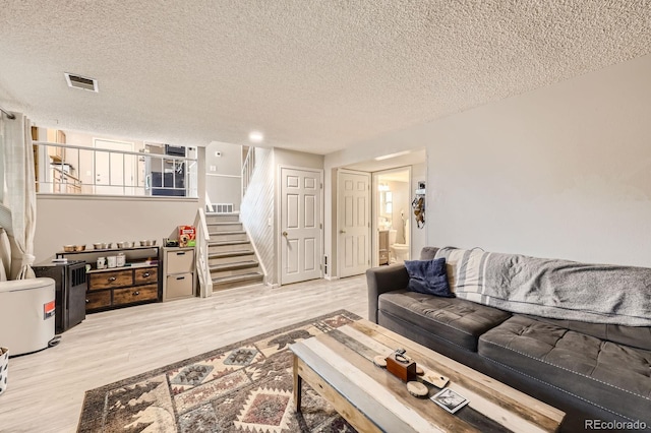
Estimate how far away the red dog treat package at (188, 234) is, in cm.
406.6
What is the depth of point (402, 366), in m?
1.318
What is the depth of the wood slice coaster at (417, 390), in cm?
120.5
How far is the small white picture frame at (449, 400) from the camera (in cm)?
113.9
